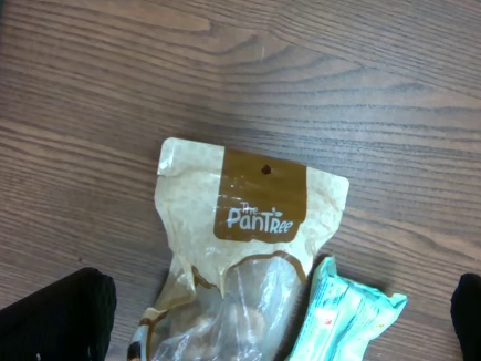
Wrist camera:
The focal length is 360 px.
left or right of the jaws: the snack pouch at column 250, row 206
I'm going with left.
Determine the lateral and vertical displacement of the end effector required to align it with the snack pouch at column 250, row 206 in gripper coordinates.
It's 2.0 cm to the left and 6.6 cm down.
